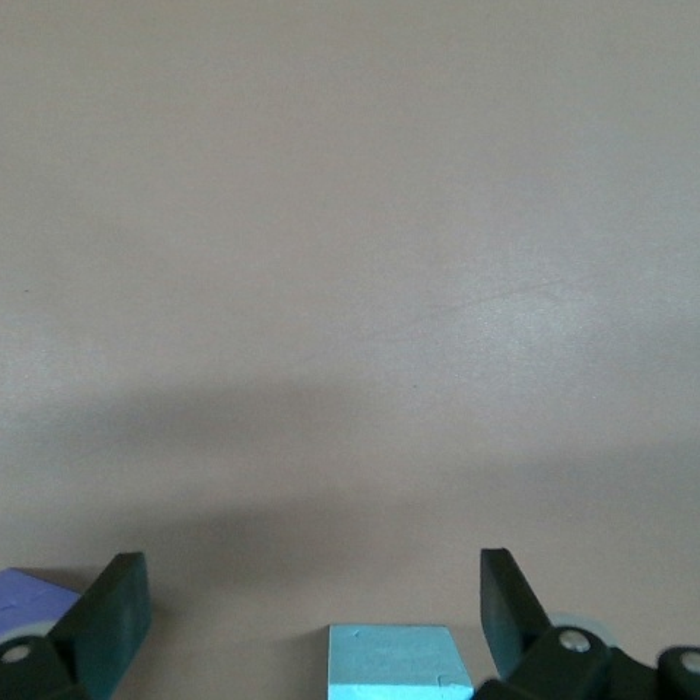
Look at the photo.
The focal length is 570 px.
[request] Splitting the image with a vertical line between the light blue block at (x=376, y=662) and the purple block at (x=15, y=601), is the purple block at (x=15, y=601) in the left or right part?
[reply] Left
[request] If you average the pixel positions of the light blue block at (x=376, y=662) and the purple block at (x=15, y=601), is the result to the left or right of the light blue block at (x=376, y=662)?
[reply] Left
